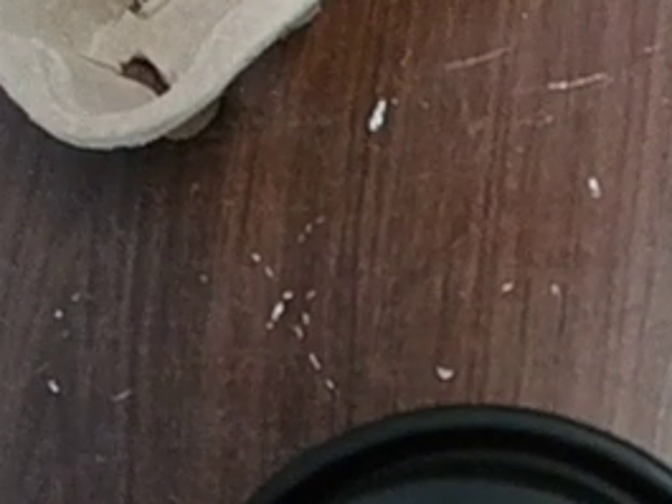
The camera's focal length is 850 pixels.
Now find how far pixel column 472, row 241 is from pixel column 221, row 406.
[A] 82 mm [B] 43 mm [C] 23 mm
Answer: A
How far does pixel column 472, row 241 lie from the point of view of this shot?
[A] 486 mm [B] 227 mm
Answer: B
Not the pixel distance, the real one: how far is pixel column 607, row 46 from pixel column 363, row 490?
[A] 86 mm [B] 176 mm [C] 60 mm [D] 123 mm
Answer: B
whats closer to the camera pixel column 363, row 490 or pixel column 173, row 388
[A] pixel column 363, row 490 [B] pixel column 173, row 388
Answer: A
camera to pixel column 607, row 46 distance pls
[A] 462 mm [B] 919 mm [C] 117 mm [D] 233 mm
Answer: D
